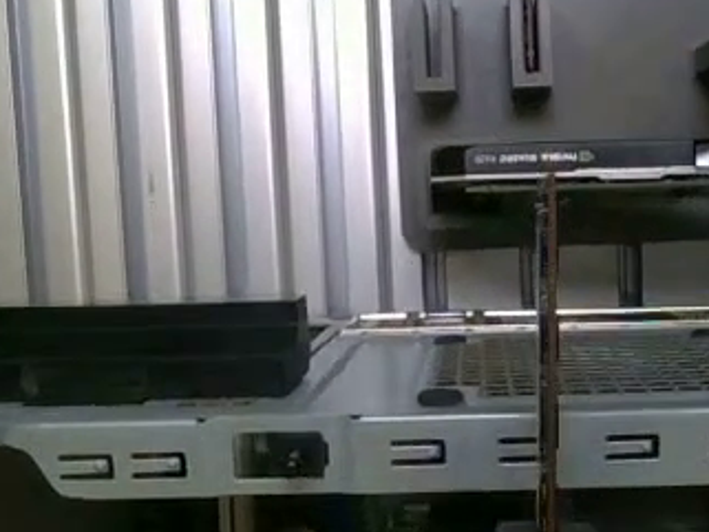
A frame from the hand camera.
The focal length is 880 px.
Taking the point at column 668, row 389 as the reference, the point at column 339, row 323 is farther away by 143 millimeters.
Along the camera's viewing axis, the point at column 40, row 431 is 189 millimeters out.
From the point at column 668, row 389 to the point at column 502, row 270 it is 153 millimeters.
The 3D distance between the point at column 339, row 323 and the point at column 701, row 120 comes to 159 millimeters.
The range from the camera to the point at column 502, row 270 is 342 millimeters.
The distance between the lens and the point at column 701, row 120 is 322 millimeters.
